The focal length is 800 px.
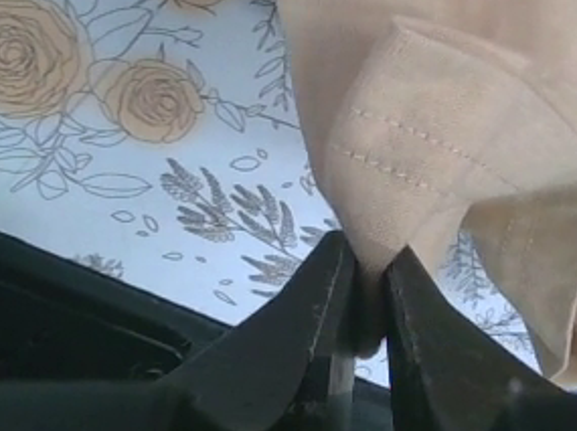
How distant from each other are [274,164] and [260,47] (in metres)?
0.039

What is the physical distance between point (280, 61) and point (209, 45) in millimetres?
22

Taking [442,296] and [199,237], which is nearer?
[442,296]

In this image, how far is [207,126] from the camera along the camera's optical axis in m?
0.248

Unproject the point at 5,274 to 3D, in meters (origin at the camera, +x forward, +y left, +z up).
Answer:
(0.266, 0.090, -0.018)

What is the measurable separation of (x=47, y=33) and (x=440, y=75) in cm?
13.0

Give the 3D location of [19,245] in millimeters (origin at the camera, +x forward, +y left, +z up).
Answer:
(261, 84, -9)

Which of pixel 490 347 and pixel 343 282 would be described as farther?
pixel 343 282

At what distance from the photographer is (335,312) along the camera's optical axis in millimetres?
113

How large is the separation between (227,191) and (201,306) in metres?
0.045

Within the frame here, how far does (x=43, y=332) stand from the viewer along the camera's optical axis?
0.275 metres

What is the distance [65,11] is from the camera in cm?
22.8

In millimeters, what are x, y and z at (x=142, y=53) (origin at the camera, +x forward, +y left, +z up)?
(236, 42, 48)

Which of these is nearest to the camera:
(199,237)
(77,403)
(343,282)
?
(77,403)

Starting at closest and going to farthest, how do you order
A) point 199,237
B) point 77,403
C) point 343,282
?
point 77,403 → point 343,282 → point 199,237

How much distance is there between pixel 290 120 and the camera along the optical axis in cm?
25.0

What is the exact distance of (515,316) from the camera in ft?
0.970

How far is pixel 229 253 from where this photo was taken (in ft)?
0.887

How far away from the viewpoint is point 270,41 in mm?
238

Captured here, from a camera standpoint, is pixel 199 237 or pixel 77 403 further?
pixel 199 237

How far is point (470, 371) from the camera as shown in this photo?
3.30 inches

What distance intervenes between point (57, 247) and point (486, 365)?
0.201 meters

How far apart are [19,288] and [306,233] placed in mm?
94
